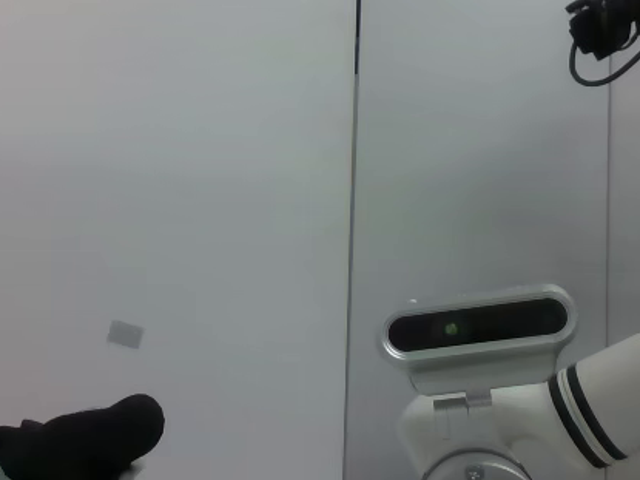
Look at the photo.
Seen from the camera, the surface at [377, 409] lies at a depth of 1.47 meters.
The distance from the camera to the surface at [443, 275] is 1.48 meters.
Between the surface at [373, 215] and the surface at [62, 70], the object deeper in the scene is the surface at [373, 215].
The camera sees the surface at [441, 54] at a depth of 1.52 meters.
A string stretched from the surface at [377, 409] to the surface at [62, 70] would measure 0.80 meters.
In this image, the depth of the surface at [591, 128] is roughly 1.52 meters.
